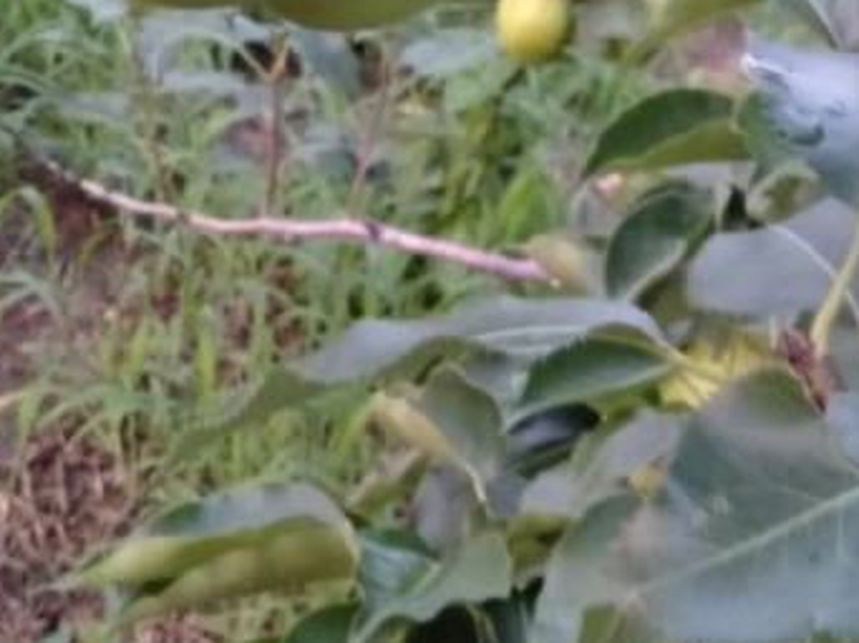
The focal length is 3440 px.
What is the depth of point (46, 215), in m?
1.26
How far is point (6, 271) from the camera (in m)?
1.26
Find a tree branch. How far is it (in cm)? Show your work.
Pixel: (313, 230)
Edge pixels: (51, 172), (555, 278)
Size in the image = √((555 - 51)² + (278 - 172)²) = 515 px
Physical size ≈ 14.1 cm
Distance from the camera = focal length · physical size / size in the image = 3440 · 14.1 / 515 = 94.2 cm
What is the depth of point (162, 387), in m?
1.19
